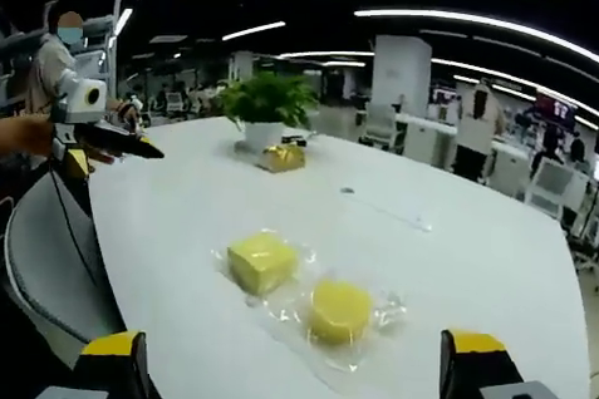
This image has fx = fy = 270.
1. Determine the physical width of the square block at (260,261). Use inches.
4 in
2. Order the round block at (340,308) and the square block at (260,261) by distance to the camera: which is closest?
the round block
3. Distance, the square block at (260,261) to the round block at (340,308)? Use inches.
5 in
